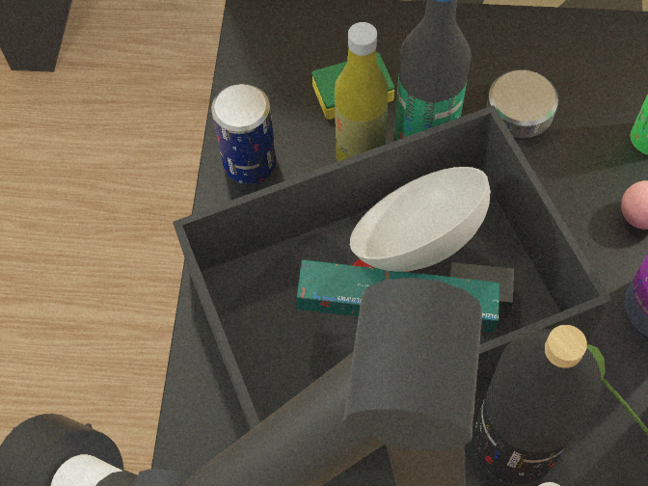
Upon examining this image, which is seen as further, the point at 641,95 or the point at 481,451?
the point at 641,95

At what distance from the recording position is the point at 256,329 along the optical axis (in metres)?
1.111

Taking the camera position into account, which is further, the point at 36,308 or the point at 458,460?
the point at 36,308

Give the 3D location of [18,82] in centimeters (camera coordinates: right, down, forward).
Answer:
(-76.2, -40.1, 245.7)

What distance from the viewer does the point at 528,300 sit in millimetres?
1119

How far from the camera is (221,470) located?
0.578 m

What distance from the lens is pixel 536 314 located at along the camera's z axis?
1.111 m

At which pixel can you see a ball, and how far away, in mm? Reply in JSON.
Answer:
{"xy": [646, 204], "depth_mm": 1117}

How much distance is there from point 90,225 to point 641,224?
145.0 centimetres

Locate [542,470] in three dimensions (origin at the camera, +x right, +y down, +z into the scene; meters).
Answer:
(0.211, 0.220, 0.951)

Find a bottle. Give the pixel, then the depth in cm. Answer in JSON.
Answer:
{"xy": [361, 96], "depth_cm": 107.0}

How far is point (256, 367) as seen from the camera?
3.574 feet

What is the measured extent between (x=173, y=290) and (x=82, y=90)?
611mm

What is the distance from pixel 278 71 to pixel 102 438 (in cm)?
66.4

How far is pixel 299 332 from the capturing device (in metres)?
1.108

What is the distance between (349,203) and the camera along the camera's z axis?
1.148 m

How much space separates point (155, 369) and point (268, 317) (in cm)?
104.1

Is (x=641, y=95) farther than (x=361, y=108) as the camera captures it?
Yes

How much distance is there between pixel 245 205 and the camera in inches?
41.67
